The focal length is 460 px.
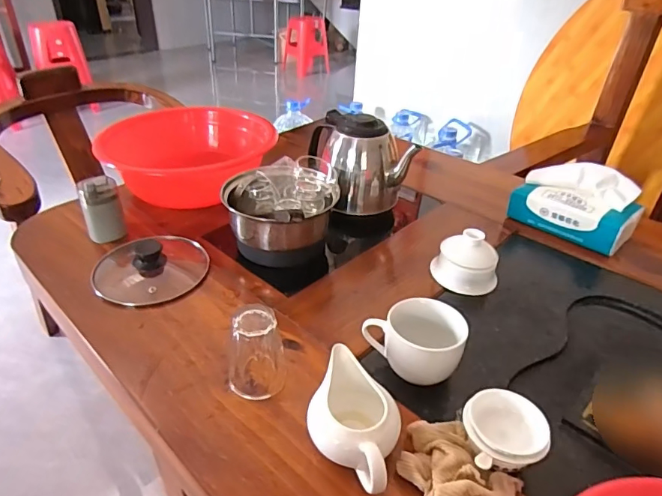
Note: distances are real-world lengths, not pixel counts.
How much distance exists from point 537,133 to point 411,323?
1.446 m

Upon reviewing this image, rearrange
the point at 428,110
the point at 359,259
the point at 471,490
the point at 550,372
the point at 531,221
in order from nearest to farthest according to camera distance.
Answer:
the point at 471,490
the point at 550,372
the point at 359,259
the point at 531,221
the point at 428,110

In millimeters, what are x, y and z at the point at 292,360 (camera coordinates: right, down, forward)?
(-42, 122, 500)

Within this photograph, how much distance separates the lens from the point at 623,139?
1.517 m

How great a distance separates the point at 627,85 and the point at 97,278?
1412 millimetres

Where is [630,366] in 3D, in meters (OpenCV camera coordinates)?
(0.319, 0.127, 0.524)

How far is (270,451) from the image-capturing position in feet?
1.342

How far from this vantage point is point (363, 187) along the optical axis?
2.434ft

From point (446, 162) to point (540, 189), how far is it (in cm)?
37.0

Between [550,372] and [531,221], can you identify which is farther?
[531,221]

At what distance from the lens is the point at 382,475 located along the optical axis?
0.355 metres

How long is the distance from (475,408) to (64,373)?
58.58 inches

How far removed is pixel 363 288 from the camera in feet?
2.015

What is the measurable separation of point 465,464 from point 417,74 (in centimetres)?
201.7

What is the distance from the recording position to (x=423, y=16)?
200.9cm

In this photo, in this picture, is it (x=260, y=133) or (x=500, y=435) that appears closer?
(x=500, y=435)

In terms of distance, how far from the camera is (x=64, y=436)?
116.1 centimetres

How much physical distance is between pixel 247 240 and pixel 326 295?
0.136 meters

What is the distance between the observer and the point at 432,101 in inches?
83.93

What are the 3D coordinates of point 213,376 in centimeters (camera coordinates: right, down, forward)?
(-12.4, 13.5, 47.7)

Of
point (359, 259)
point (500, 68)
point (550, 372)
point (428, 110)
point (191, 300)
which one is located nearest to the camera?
point (550, 372)

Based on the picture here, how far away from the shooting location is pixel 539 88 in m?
1.661
